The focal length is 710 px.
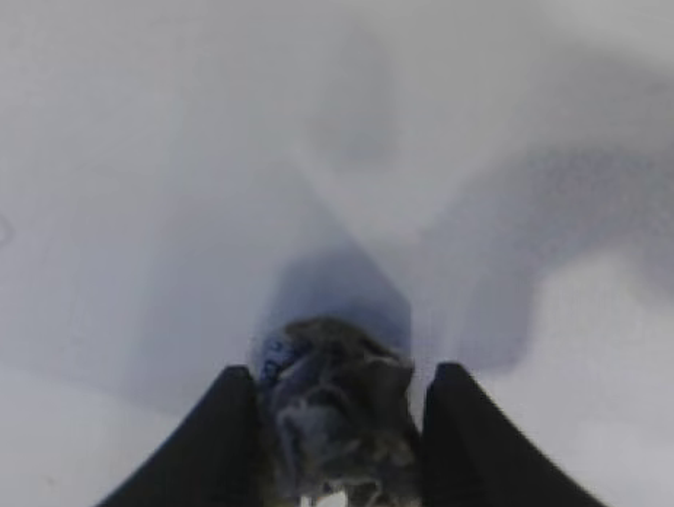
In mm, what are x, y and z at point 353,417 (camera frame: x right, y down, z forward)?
(2, 25, 110)

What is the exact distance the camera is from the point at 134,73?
0.109 meters

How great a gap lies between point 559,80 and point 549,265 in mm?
31

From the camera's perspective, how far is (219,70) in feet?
0.360

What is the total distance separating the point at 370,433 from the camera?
11.0cm

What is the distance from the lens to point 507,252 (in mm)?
122

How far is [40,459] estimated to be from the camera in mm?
130

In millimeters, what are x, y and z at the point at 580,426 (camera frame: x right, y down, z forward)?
(45, 32, 133)

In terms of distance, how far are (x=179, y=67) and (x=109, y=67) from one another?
0.034ft

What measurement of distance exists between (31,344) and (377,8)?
0.080 m

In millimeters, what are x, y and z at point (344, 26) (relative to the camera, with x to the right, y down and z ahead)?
(1, -35, 108)

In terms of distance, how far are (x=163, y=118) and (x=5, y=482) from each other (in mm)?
73

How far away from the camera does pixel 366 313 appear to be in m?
0.124

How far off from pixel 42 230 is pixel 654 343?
0.107 metres

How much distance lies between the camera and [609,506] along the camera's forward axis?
0.458 feet

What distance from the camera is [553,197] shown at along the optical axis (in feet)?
0.389

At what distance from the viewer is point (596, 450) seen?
0.135m
